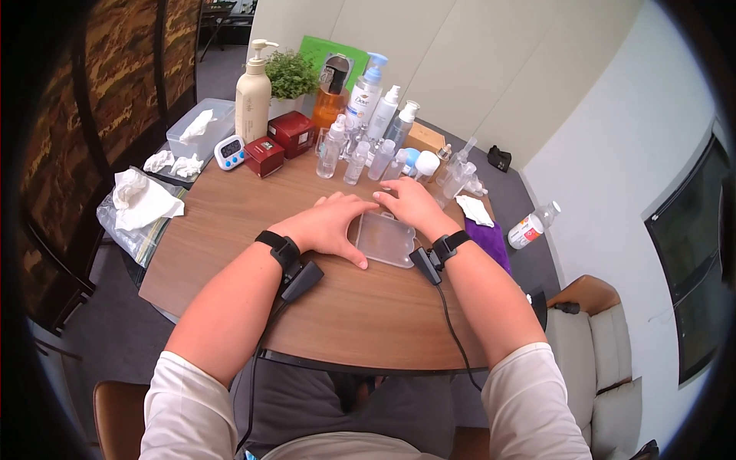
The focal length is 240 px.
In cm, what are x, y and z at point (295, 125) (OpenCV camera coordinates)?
(-19.8, -25.5, 51.0)

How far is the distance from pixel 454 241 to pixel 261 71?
0.44 meters

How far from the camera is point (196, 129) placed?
0.35 m

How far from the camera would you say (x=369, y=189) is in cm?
51.1

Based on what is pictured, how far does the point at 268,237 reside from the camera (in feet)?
0.96

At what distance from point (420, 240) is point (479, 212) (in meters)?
0.25

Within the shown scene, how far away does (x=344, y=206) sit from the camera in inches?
14.49

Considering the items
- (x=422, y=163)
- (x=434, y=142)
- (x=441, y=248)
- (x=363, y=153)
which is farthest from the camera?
(x=434, y=142)

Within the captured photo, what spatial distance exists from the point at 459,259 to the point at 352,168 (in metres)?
0.27

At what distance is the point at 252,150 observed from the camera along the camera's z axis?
39.3 centimetres

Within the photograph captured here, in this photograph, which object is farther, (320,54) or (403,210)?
(320,54)

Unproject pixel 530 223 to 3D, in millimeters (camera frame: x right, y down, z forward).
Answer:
(432, -19, 566)

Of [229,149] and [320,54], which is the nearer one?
[229,149]

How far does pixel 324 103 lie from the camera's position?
46.1cm

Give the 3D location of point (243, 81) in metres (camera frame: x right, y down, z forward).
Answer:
(-0.244, -0.272, 0.317)

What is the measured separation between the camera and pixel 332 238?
1.114ft

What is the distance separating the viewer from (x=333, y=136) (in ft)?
1.33

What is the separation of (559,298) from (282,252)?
4.348 ft

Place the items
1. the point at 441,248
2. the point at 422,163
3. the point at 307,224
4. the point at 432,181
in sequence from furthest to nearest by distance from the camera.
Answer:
the point at 432,181 > the point at 422,163 > the point at 441,248 > the point at 307,224

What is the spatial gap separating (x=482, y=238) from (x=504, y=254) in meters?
0.08

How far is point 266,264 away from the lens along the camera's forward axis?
0.27m

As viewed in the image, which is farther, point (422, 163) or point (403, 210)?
point (422, 163)

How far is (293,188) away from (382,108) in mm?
270
